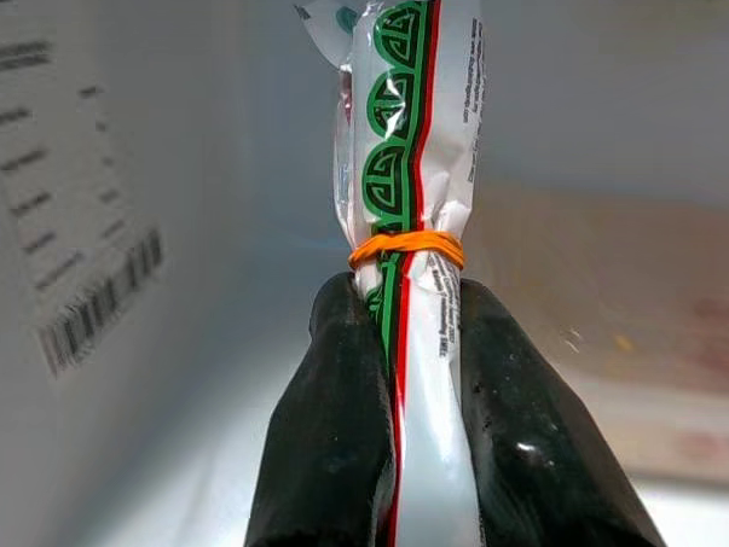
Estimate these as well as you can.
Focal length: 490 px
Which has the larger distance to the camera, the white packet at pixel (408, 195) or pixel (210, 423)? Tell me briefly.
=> Pixel (210, 423), by depth.
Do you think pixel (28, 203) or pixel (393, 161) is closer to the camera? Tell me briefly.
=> Pixel (393, 161) is nearer.
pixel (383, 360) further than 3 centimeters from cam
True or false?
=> True
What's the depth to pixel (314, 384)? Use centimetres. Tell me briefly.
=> Roughly 6.4 centimeters from the viewpoint.
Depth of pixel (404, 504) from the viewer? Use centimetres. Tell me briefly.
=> Maybe 6.4 centimeters.
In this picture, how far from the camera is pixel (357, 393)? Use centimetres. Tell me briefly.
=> Pixel (357, 393) sits about 6.3 centimeters away.
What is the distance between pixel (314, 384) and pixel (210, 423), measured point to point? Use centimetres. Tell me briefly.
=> 14.2 centimeters
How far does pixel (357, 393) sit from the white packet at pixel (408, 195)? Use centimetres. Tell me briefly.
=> About 3.7 centimeters, straight-line.
